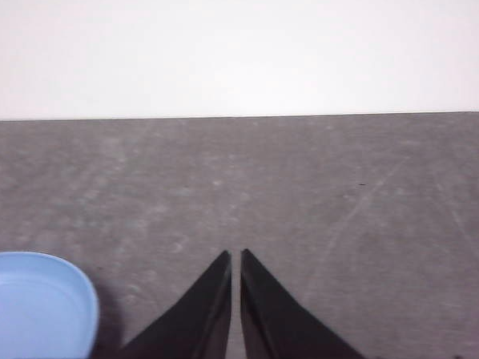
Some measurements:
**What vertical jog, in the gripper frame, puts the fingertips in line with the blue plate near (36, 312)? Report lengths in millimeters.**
down 130

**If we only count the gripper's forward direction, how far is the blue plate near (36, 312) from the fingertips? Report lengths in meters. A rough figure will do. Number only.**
0.12

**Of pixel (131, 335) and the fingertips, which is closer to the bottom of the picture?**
pixel (131, 335)

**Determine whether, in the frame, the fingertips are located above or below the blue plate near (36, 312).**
above

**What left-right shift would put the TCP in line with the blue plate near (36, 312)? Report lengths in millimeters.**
left 155

